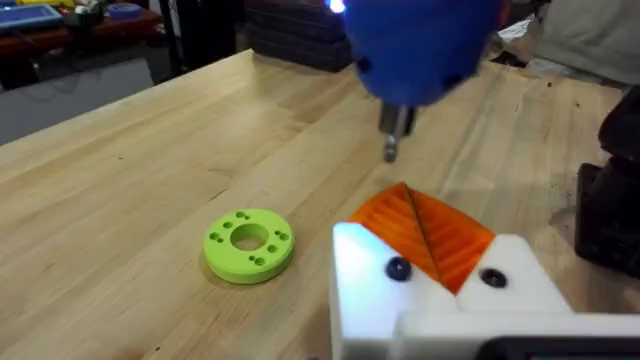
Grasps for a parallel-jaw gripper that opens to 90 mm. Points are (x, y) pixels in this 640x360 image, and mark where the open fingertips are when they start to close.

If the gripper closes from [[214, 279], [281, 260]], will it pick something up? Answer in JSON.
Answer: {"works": false, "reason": "finger_hits_object"}

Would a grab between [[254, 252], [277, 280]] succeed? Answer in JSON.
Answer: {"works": true}

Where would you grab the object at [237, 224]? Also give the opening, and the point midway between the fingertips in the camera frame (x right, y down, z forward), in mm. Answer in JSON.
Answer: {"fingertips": [[252, 248], [302, 242]], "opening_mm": 52, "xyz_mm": [-41, 64, 379]}

